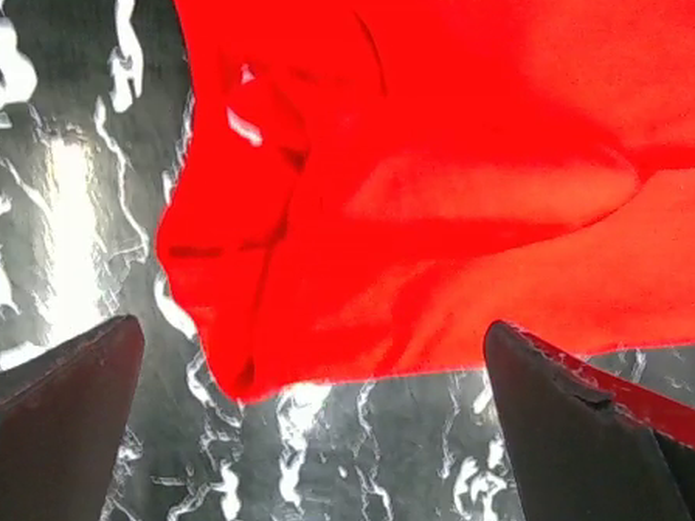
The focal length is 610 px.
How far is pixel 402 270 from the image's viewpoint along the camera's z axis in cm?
30.9

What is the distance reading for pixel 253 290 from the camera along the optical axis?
29.6 cm

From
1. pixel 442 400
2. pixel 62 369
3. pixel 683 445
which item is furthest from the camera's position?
pixel 442 400

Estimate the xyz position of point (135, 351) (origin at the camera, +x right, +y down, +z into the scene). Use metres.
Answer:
(-0.052, 0.022, 0.146)

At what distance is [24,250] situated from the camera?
0.901ft

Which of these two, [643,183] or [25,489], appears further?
[643,183]

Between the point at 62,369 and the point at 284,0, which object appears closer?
the point at 62,369

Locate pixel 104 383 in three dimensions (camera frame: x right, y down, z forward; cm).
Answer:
(-5.0, 2.5, 12.2)

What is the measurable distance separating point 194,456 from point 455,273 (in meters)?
0.169

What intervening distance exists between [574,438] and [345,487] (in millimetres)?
267

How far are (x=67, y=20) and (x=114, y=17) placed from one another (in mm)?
20

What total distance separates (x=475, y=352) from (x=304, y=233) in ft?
0.379

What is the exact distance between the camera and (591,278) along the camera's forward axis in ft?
1.115

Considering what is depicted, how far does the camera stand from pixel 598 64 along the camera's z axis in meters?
0.316

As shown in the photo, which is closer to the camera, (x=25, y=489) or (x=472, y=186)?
(x=25, y=489)

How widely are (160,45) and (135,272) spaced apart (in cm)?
10.6

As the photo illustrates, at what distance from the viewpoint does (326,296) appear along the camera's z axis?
305mm

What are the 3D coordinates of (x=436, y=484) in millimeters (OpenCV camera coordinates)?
(52, 133, 360)

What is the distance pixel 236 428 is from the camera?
0.321m

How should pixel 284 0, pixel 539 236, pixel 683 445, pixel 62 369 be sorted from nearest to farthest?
pixel 683 445
pixel 62 369
pixel 284 0
pixel 539 236

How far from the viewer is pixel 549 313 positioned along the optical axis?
0.337 meters

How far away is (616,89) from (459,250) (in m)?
0.120

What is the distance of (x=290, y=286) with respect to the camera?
0.301 meters
